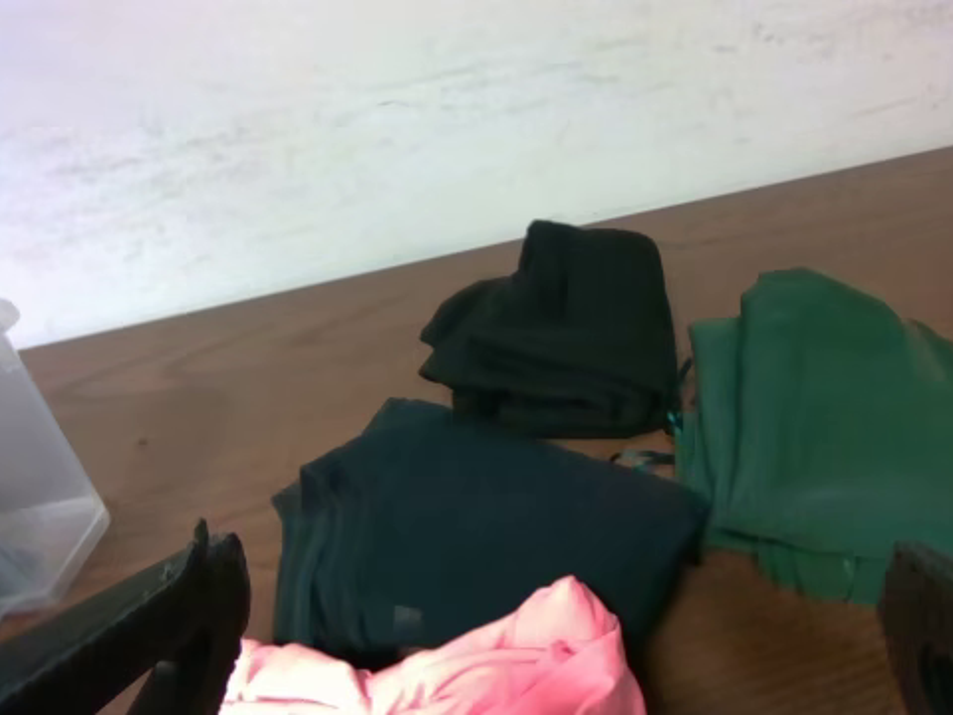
Assuming grippers parked at each side edge of the image and the closer one picks things up, will the right gripper pick up the dark green garment near (842, 455)?
Answer: yes
Which way should the container near (18, 507) slide to reach the nearer side edge of the photo, left or right?
Answer: left
